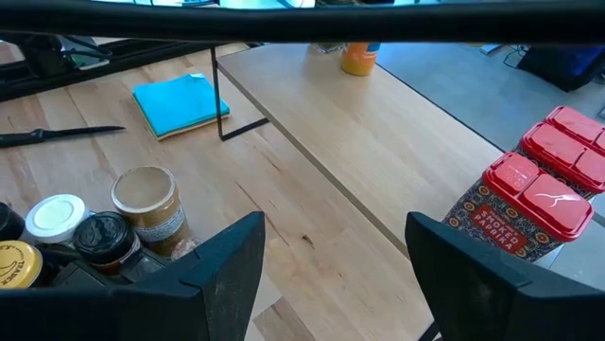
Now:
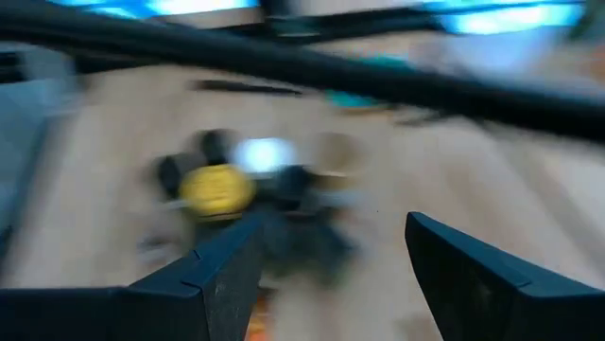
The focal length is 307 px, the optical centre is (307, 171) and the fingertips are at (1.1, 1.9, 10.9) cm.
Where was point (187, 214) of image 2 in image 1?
out of view
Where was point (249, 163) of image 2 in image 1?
[35, 229]
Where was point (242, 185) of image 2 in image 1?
[29, 257]
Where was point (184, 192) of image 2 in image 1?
out of view
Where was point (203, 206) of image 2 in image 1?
out of view
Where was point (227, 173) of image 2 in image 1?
[9, 249]
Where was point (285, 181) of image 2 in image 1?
[85, 234]
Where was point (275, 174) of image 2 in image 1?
[73, 231]
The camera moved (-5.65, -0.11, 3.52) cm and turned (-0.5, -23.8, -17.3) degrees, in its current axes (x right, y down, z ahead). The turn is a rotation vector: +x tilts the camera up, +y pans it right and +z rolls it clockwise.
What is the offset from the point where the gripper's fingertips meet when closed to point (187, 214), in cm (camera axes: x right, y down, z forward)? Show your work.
Same point in image 1: out of view, so can't triangulate
Depth by eye ~ 31.7 cm
Right of the camera = (x - centre x) * depth / focal length = (187 - 307) * 31.7 / 307 = -12.4 cm
Down from the camera = (y - centre y) * depth / focal length = (214 - 171) * 31.7 / 307 = 4.4 cm
From the fingertips = (right, down, depth) - fingertips = (-12.4, 4.4, 31.7) - (1.1, 1.9, 10.9) = (-13.5, 2.5, 20.8) cm
Between the fingers? no
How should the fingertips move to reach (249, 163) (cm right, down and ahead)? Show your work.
Same point in image 1: (35, 229)
Lens distortion: small
Corrected for the turn = (35, 229) rotated by (0.5, 23.8, 17.3) degrees = (204, 165)
Shift in x = 204 - 249 = -45 px
Pixels from centre = 204 - 307 = -103 px
Depth = (focal length * move right - pixels from centre * move ahead) / shift = (307 * (-5.65) - (-103) * 3.52) / (-45) = (-1734.55 - (-362.56)) / (-45) = -1371.99 / (-45) = 30.5 cm
Right of the camera = (x - centre x) * depth / focal length = (249 - 307) * 30.5 / 307 = -5.8 cm
Down from the camera = (y - centre y) * depth / focal length = (163 - 171) * 30.5 / 307 = -0.8 cm
From the fingertips = (right, down, depth) - fingertips = (-5.8, -0.8, 30.5) - (1.1, 1.9, 10.9) = (-6.9, -2.7, 19.6) cm
Between the fingers? no
